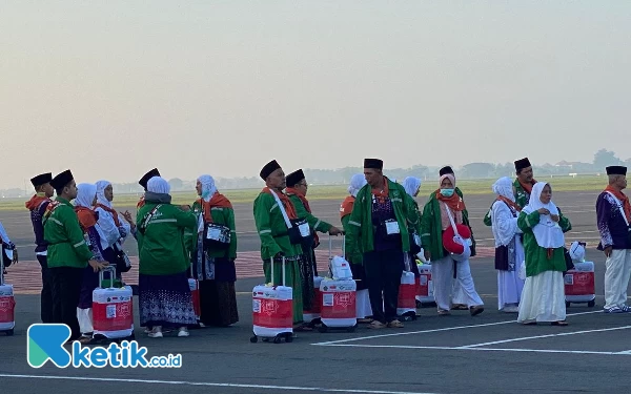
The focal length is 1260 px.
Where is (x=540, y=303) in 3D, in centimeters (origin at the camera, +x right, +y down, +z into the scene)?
(267, 126, 1498)

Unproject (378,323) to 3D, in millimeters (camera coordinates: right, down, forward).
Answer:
(754, 1521, 15172)

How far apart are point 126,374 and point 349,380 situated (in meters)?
2.16

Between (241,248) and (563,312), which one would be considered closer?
(563,312)

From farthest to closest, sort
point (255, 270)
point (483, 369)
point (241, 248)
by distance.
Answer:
point (241, 248) → point (255, 270) → point (483, 369)

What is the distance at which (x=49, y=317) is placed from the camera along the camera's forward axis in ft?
49.5

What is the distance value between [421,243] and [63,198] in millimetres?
5283

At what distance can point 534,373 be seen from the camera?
10844 millimetres

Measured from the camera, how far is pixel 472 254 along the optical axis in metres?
17.5

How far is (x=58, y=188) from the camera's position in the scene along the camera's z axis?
46.8 feet

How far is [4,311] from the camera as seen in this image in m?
15.3

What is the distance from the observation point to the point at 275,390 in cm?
1032

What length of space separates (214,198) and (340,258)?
6.11 feet

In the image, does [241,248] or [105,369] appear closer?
[105,369]

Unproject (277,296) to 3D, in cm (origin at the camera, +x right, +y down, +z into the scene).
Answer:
(-42, 109, 1373)

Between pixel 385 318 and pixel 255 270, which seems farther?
pixel 255 270

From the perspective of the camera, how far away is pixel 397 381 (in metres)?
10.6

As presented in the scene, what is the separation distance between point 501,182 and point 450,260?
4.18 feet

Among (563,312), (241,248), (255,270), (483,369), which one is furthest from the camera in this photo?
(241,248)

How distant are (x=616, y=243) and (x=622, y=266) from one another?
31 cm

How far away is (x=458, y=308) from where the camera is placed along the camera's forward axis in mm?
17531

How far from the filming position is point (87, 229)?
1477 cm

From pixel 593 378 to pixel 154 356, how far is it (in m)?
4.55
